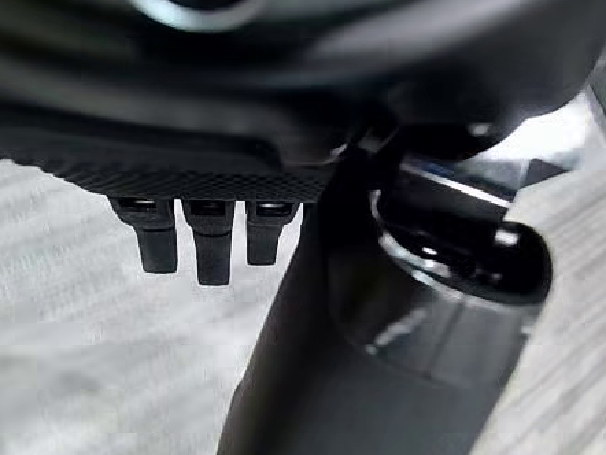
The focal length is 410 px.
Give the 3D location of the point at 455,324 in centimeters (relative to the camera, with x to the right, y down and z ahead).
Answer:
(1.9, 1.2, 5.4)

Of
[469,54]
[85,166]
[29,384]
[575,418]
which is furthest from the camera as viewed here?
[575,418]

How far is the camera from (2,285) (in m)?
0.476

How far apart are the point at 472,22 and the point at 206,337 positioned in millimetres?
555

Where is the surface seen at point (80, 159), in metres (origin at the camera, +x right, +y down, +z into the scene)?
(-0.038, -0.012, 0.070)

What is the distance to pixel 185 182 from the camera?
0.276 feet

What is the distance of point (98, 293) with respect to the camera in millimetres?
513

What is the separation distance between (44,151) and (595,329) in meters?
1.033

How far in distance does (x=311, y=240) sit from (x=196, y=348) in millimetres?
526

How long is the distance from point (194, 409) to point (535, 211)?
0.739 metres

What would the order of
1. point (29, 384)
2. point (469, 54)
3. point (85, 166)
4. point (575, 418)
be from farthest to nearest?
point (575, 418) > point (29, 384) > point (85, 166) > point (469, 54)

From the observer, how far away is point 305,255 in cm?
6.9

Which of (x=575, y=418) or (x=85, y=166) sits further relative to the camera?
(x=575, y=418)

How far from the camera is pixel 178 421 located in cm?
52.0

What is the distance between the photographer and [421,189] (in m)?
0.064

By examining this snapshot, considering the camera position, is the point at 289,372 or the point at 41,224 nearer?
the point at 289,372

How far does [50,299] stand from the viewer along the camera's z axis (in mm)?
492

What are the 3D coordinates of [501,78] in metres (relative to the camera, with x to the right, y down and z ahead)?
(0.025, -0.019, 0.056)

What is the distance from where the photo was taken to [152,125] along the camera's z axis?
0.197ft

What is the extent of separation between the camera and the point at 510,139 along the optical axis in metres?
0.065

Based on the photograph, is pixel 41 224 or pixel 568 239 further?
pixel 568 239

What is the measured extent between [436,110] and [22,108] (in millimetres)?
57

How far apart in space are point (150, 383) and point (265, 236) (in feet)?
1.499
